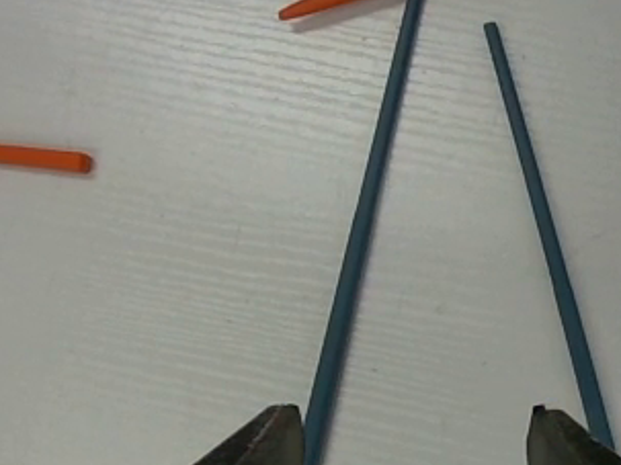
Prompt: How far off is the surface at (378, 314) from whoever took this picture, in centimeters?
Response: 25.3

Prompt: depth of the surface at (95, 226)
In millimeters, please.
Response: 285

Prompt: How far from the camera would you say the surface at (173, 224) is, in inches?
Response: 10.9

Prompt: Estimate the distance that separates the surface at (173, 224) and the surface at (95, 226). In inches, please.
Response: 1.1

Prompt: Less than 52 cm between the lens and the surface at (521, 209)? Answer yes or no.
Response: Yes.

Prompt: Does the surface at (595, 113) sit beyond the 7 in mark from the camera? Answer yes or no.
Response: Yes.

